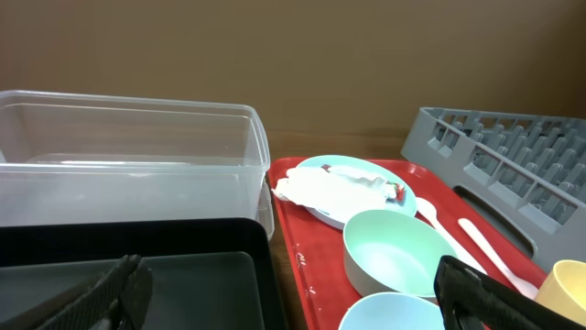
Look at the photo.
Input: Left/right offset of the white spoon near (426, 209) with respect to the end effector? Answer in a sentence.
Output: The lateral move that lines the hand up with the white spoon near (426, 209) is 19.7 cm to the right.
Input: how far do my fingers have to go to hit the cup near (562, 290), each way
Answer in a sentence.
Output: The displacement from the fingertips to the cup near (562, 290) in the end-effector frame is 21.2 cm to the right, 11.8 cm down and 9.5 cm forward.
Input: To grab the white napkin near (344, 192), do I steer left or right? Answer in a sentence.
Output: From the hand's current position, the white napkin near (344, 192) is to the right.
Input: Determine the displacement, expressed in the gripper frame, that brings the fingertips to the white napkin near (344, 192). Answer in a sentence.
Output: The hand-frame displacement from the fingertips to the white napkin near (344, 192) is 7.8 cm to the right, 16.5 cm down and 32.3 cm forward.
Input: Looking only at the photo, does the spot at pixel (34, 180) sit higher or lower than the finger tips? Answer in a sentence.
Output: In the photo, the spot at pixel (34, 180) appears higher than the finger tips.
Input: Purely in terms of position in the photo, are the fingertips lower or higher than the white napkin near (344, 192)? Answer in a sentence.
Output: In the photo, the fingertips appear lower than the white napkin near (344, 192).
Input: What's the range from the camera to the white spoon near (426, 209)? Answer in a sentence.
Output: From the viewpoint of this photo, the white spoon near (426, 209) is 44.2 cm away.
